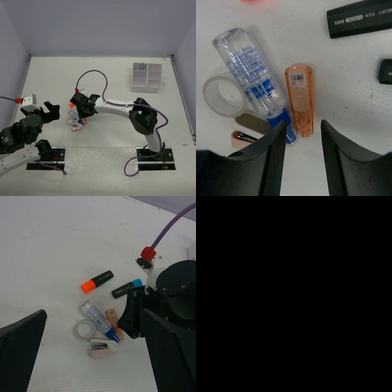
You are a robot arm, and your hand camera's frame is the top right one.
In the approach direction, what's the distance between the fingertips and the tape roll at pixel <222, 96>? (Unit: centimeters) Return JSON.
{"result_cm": 4}
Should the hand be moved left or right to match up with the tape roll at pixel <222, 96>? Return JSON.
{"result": "left"}
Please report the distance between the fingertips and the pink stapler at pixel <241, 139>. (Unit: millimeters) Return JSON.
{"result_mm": 90}
